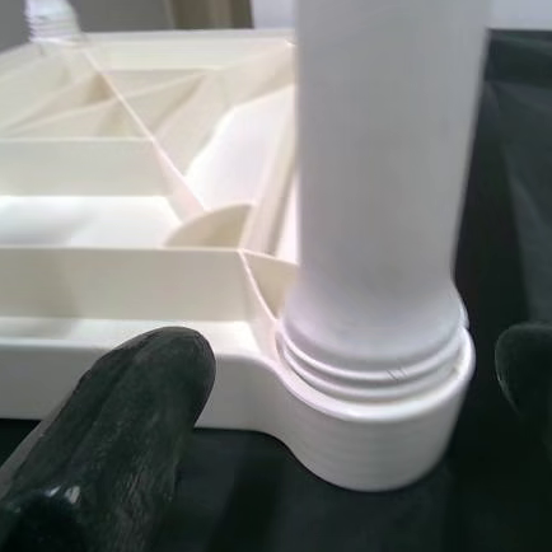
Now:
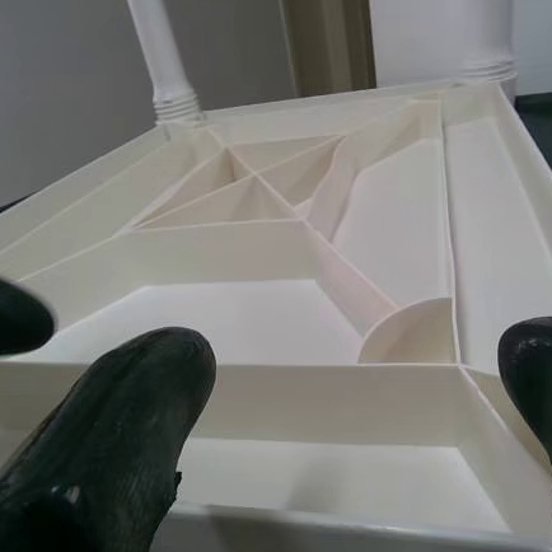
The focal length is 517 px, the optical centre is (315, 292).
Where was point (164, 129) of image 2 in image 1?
[39, 45]
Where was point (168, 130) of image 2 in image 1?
[43, 47]
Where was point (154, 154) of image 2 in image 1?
[25, 69]
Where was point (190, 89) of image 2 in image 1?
[67, 7]
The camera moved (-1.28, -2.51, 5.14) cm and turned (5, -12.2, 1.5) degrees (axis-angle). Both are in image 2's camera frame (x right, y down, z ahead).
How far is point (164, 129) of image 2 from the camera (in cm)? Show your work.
Same point in image 1: (39, 45)
Lens distortion: small
With the camera's turn undone = (39, 45) rotated by (-5, 12.2, -1.5) degrees = (170, 121)
Disparity in y = 121 - 129 = -8 px, too small to triangulate
Depth by eye ≈ 47.3 cm
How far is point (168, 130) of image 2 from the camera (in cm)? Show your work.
Same point in image 1: (43, 47)
Lens distortion: small
With the camera's turn undone = (43, 47) rotated by (-5, 12.2, -1.5) degrees = (173, 122)
Disparity in y = 122 - 130 = -8 px, too small to triangulate
Depth by eye ≈ 47.5 cm
